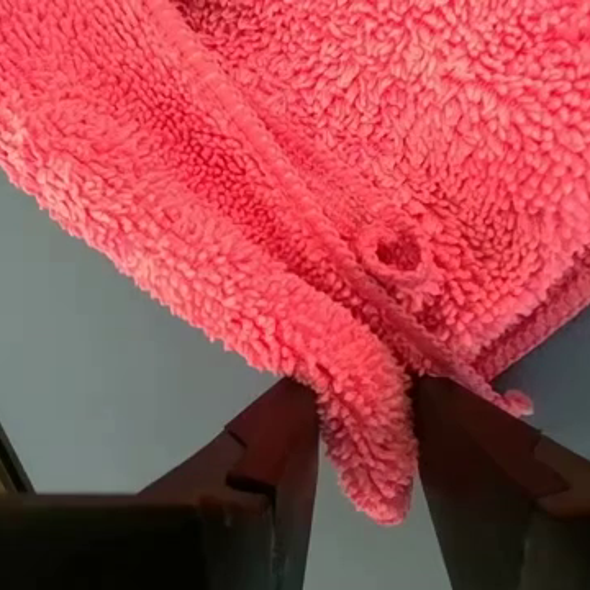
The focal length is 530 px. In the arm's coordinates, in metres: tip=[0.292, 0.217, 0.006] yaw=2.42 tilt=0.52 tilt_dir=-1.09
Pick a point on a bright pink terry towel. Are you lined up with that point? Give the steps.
Bright pink terry towel: at (374, 174)
Where the gripper would land: (363, 387)
Error right in the picture ~ 0.002 m
Error up in the picture ~ 0.043 m
Picture right, in the arm's axes = (cos(yaw), sin(yaw)) = (cos(2.42), sin(2.42)) = (-0.751, 0.661)
Picture up, in the arm's axes = (-sin(yaw), cos(yaw)) = (-0.661, -0.751)
Move = error right * picture right + error up * picture up = 0.002 * (-0.751, 0.661) + 0.043 * (-0.661, -0.751) = (-0.030, -0.031) m
Goal = tip + move = (0.292, 0.217) + (-0.030, -0.031) = (0.262, 0.186) m
Length of the move = sqrt((-0.030)**2 + (-0.031)**2) = 0.043 m
Lined up (within 0.02 m)? 0.043 >= 0.02, so no
